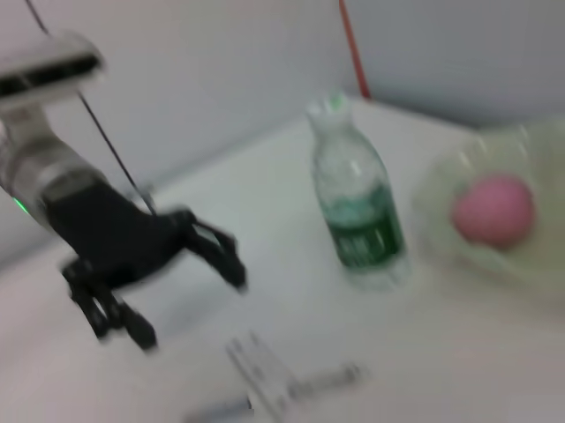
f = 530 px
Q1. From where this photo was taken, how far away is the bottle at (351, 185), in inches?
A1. 15.9 inches.

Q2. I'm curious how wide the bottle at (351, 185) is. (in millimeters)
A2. 56 millimeters.

